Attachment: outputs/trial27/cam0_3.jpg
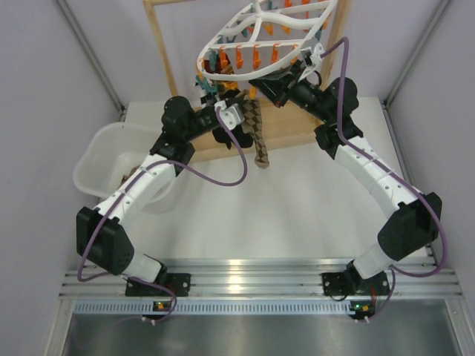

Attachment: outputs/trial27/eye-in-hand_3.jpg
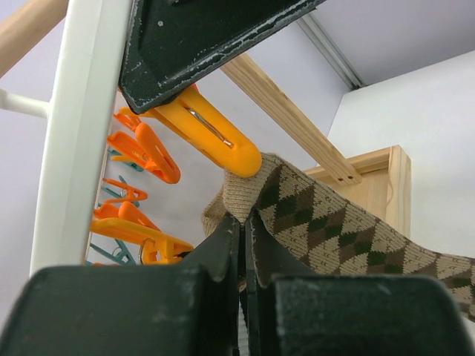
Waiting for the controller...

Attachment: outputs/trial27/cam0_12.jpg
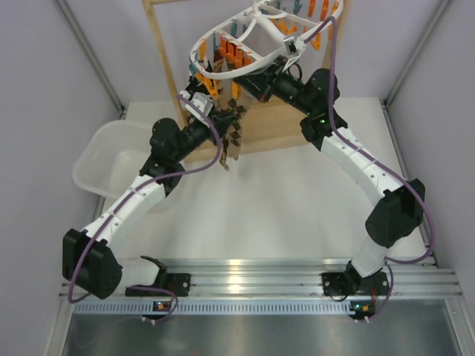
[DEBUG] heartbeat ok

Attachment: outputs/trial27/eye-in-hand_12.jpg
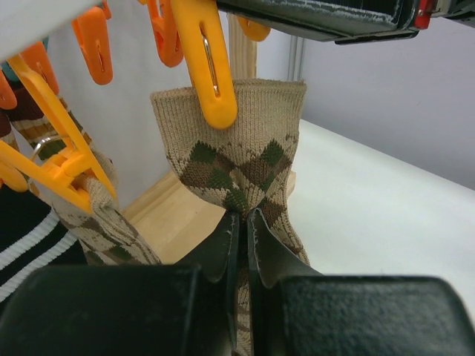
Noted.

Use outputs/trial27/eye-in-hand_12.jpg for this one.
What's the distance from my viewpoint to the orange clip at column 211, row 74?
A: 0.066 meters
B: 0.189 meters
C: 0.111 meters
C: 0.111 meters
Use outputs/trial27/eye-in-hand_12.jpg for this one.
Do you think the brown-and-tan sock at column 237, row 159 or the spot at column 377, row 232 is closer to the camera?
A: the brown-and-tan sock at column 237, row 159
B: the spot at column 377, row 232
A: the brown-and-tan sock at column 237, row 159
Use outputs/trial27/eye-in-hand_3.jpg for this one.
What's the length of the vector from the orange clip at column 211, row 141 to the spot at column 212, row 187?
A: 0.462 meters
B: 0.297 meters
A: 0.462 meters
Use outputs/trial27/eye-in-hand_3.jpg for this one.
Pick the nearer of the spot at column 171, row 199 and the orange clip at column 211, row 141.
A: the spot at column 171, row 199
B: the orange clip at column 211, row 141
B: the orange clip at column 211, row 141
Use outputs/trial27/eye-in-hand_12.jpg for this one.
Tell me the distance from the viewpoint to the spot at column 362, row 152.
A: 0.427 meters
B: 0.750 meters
B: 0.750 meters
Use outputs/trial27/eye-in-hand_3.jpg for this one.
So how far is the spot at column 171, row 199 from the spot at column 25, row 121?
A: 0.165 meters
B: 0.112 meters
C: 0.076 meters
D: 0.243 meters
D: 0.243 meters
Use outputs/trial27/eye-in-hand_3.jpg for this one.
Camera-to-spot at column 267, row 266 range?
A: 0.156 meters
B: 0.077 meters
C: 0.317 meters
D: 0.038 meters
B: 0.077 meters
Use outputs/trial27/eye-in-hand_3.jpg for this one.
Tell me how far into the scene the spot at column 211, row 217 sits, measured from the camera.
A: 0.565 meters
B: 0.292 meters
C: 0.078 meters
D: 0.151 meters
D: 0.151 meters
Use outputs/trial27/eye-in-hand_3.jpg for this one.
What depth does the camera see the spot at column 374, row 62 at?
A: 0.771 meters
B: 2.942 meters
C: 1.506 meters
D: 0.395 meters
A: 0.771 meters
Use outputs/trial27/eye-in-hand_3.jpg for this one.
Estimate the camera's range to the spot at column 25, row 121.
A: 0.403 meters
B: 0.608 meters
A: 0.403 meters
